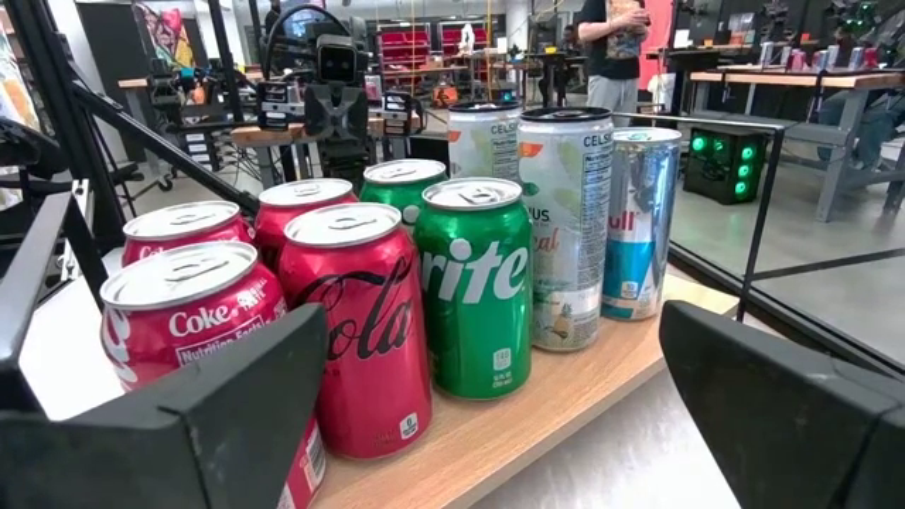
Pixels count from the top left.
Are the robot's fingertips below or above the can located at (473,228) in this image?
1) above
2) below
2
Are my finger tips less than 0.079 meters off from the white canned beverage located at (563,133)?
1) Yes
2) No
2
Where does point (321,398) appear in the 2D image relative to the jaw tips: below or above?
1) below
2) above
1
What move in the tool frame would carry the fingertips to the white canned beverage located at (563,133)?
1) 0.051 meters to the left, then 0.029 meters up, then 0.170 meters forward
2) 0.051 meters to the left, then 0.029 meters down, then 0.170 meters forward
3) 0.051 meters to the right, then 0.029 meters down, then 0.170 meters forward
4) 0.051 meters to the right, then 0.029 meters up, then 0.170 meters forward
4
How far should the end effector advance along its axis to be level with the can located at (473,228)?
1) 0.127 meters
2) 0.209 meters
1
